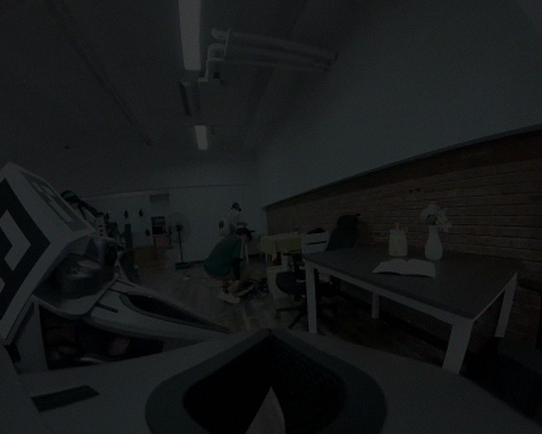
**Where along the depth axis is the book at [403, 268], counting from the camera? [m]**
Relative to the camera, the book at [403, 268] sits at a depth of 0.83m.

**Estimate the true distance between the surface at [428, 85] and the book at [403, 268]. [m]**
The surface at [428, 85] and the book at [403, 268] are 1.20m apart.

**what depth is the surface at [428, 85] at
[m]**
Measured from the camera, the surface at [428, 85] is 0.97m away.

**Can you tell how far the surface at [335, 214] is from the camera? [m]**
As far as I can tell, the surface at [335, 214] is 2.43m from the camera.

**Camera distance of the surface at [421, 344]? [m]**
From the lens, the surface at [421, 344] is about 1.14m away.

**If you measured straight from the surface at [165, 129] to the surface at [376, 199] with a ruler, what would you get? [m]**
The distance separating the surface at [165, 129] and the surface at [376, 199] is roughly 4.67m.

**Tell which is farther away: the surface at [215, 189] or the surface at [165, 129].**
In terms of distance to the camera, between the surface at [215, 189] and the surface at [165, 129] the larger belongs to the surface at [215, 189].

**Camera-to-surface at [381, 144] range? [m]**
The surface at [381, 144] appears at a camera distance of 1.47m.

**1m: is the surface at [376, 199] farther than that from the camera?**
yes

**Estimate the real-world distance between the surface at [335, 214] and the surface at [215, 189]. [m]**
Measured in 3D, the distance from the surface at [335, 214] to the surface at [215, 189] is 3.65m.

